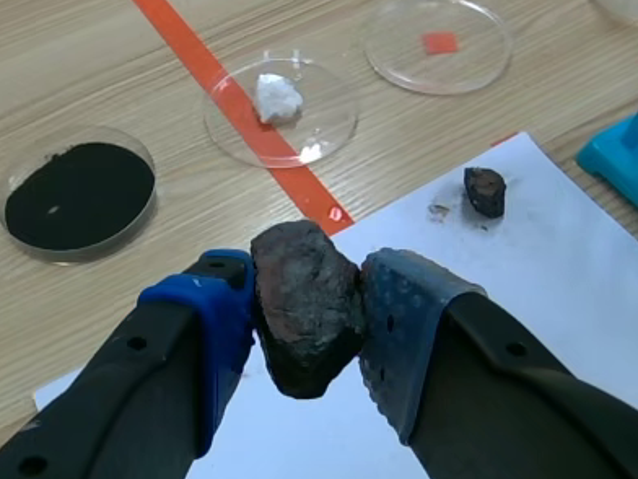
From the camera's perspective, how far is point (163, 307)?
101mm

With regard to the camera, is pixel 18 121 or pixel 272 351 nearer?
pixel 272 351

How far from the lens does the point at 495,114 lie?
38.5cm

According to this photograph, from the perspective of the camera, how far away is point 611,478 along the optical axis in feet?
0.241

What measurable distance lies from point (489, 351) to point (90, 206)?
0.284 meters

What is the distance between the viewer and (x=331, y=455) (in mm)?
265

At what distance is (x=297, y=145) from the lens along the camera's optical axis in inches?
14.38

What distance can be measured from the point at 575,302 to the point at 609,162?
0.079 meters

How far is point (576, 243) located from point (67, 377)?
0.837 ft

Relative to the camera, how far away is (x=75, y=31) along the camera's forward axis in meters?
0.420

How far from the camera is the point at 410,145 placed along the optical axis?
36.9 centimetres

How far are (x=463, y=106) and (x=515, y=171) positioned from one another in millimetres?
55

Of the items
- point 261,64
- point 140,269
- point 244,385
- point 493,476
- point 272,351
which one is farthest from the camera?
point 261,64

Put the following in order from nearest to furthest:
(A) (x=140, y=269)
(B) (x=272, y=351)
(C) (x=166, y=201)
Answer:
1. (B) (x=272, y=351)
2. (A) (x=140, y=269)
3. (C) (x=166, y=201)

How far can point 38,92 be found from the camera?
386 millimetres

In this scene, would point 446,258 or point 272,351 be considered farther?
point 446,258

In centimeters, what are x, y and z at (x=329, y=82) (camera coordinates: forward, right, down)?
(39.7, 0.6, -9.5)

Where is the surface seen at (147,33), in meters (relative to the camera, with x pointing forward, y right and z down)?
(0.420, -0.113, -0.136)

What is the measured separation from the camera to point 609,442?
0.076 m

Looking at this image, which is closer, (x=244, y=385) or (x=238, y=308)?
(x=238, y=308)

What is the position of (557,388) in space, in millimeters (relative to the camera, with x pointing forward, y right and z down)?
(83, 30, 19)

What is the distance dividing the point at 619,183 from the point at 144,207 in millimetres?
244

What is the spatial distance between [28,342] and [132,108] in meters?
0.159
